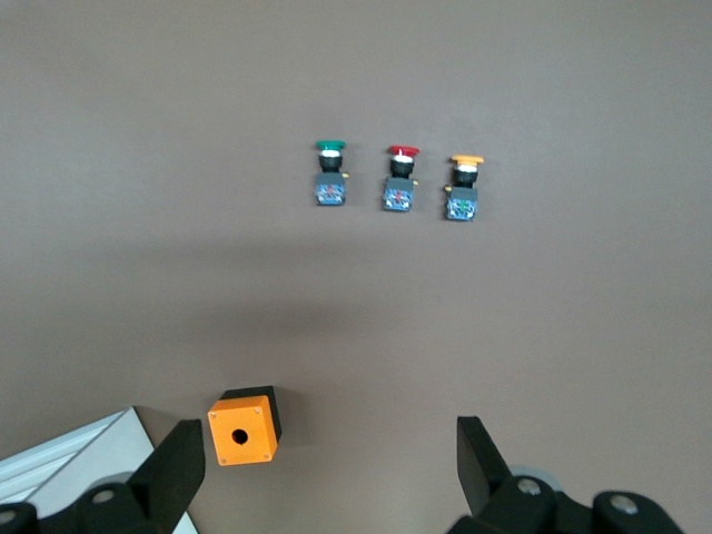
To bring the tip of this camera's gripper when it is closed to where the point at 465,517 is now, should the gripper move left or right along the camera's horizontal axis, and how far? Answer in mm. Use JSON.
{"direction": "right", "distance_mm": 32}

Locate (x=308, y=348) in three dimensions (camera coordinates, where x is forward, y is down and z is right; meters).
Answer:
(0.598, 0.111, -0.069)

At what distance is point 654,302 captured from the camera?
0.562 m

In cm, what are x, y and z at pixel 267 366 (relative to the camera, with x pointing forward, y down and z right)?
(60.6, 13.8, -12.8)

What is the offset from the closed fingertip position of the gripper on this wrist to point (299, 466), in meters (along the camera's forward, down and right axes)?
(0.467, 0.232, -0.076)

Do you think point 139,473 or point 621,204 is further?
point 621,204

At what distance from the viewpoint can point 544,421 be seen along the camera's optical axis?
1.963ft

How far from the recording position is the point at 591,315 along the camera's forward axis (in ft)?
1.868

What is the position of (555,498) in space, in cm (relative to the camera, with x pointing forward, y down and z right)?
(10.0, 5.4, 4.6)

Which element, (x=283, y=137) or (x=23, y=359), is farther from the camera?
(x=23, y=359)

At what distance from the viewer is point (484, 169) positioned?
546 millimetres

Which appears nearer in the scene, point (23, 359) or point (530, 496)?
point (530, 496)

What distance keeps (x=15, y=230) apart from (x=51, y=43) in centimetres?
25.3

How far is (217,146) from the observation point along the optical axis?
55.7 cm

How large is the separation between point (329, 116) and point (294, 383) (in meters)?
0.365

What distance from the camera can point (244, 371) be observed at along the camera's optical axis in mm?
609

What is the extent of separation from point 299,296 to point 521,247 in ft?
0.984

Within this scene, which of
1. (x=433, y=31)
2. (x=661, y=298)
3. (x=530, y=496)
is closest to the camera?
(x=530, y=496)

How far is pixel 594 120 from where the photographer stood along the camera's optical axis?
52.7cm

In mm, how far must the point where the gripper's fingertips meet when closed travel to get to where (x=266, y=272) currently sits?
438

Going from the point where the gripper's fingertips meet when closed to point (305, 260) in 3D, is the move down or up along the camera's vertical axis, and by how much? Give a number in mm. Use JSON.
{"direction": "up", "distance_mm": 70}

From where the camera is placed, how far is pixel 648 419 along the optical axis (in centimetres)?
59.0

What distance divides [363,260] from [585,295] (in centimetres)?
29.7

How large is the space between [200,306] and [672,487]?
71.2cm

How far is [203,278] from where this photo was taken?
0.589 m

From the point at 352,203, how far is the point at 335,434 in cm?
33.0

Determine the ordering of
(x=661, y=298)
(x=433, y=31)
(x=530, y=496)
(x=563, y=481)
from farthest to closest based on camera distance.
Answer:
(x=563, y=481)
(x=661, y=298)
(x=433, y=31)
(x=530, y=496)
